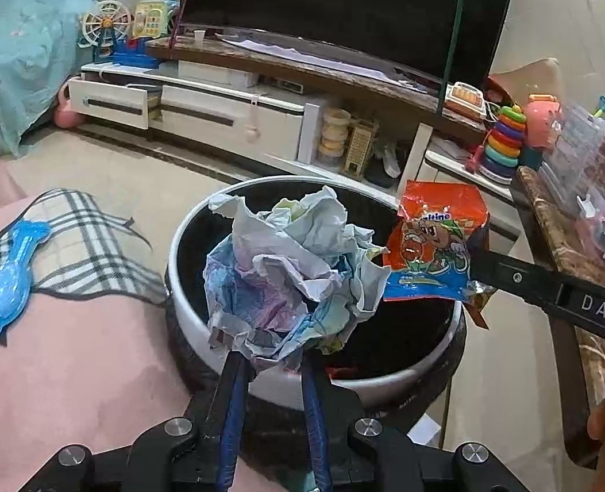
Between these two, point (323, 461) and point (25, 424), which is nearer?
point (323, 461)

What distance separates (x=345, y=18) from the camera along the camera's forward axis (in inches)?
40.91

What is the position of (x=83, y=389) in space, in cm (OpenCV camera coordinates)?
(-11.8, 7.7, 15.5)

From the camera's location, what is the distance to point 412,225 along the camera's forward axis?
0.17 metres

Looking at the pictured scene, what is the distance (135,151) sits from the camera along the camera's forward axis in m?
1.34

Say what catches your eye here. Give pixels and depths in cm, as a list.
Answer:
- trash bin [196, 233]: 24.8 cm
- pink sofa cover [70, 383]: 15.5 cm
- blue plastic toy [1, 285]: 17.5 cm
- checked cloth [76, 239]: 23.7 cm
- low white cabinet [219, 110]: 118.0 cm
- crumpled paper ball [288, 273]: 9.7 cm

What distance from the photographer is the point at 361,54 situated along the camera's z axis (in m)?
1.10

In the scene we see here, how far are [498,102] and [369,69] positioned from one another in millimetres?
459

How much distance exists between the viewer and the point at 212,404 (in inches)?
3.40

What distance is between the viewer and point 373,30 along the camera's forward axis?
3.376 ft

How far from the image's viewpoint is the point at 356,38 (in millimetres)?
1070

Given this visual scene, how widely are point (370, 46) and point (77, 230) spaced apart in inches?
45.12

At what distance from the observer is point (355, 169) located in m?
1.20

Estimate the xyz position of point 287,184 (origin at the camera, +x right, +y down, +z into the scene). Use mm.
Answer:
(-13, -53, 304)

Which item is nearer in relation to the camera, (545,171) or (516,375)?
(516,375)

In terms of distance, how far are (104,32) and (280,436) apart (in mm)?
1820

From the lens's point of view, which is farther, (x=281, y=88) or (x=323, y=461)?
(x=281, y=88)

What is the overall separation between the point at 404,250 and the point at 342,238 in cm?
7.7
